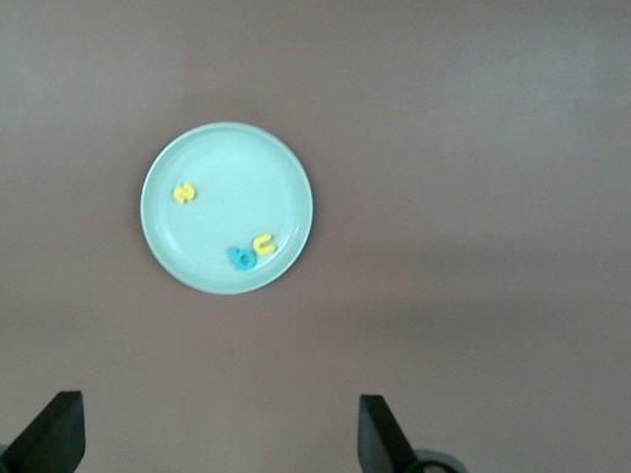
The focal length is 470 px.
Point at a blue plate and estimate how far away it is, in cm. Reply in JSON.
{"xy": [225, 185], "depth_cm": 55.5}
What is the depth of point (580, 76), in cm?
54.1
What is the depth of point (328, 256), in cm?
58.1
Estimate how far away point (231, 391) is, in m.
0.616
